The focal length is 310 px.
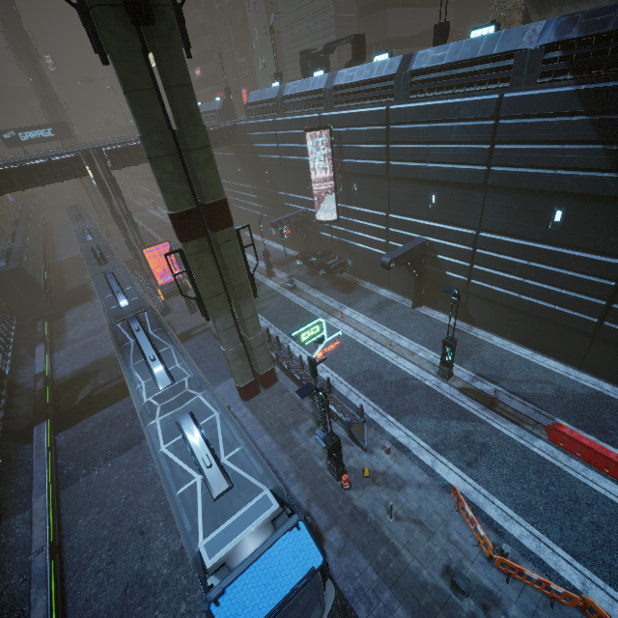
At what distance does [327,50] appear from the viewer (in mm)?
22562

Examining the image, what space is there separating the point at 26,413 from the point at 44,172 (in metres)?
17.7

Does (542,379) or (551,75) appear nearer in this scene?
(551,75)

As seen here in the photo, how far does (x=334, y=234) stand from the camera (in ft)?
84.5

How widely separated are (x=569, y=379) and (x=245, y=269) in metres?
16.3

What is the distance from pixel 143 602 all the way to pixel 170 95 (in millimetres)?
17395

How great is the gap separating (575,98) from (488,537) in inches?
621

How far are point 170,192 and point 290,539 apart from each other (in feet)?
35.6

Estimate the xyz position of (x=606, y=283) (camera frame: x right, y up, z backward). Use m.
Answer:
(12.38, 1.06, -12.84)

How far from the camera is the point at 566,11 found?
16.5 meters

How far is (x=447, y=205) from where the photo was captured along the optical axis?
17.1m

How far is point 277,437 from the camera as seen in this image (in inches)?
573

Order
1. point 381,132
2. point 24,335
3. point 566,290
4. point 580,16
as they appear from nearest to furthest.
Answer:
point 580,16, point 566,290, point 381,132, point 24,335

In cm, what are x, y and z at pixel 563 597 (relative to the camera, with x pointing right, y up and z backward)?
(706, -800, -858)

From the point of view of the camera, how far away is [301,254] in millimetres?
27703

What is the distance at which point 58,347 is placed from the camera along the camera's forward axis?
2555cm

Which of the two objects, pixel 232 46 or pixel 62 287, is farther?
pixel 232 46

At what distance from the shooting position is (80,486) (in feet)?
49.5

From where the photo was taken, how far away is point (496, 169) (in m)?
14.2

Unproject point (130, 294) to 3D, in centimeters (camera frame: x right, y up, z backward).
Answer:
(-1165, 92, -2020)

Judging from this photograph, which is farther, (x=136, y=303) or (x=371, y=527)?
(x=136, y=303)

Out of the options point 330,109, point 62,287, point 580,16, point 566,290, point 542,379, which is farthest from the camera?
point 62,287

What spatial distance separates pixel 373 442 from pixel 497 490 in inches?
189
